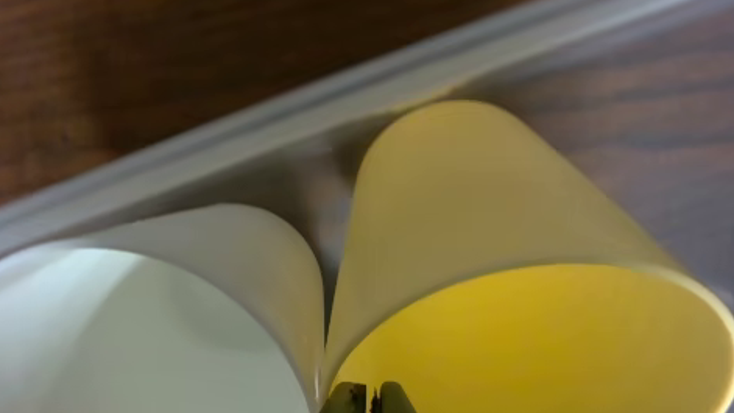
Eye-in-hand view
Along the viewing direction, how far away is the surface at column 27, row 89, in centimetres? 16.9
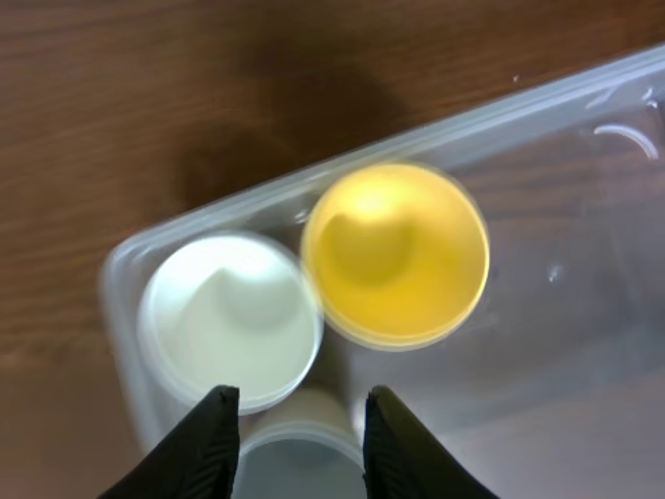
Along the viewing direction, how far away is the surface at column 427, row 173, in centimetres? 18.6
